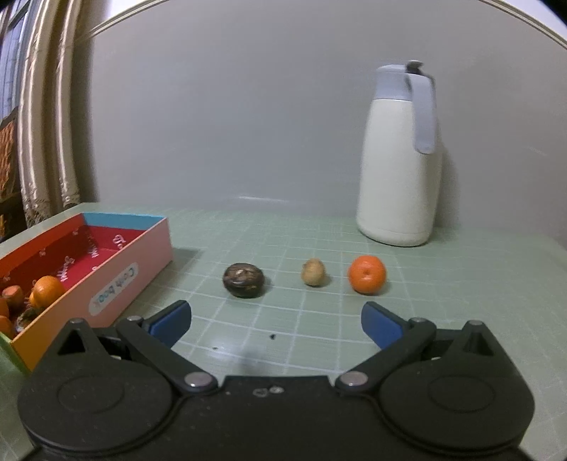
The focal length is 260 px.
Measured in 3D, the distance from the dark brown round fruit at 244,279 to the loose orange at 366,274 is 4.5 inches.
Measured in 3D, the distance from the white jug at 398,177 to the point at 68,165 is 30.8 inches.
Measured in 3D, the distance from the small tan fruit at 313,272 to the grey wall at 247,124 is 13.3 inches.
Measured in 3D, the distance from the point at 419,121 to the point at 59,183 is 33.1 inches.
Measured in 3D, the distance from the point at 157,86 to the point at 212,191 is 11.1 inches.
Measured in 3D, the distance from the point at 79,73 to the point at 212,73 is 18.9 inches.
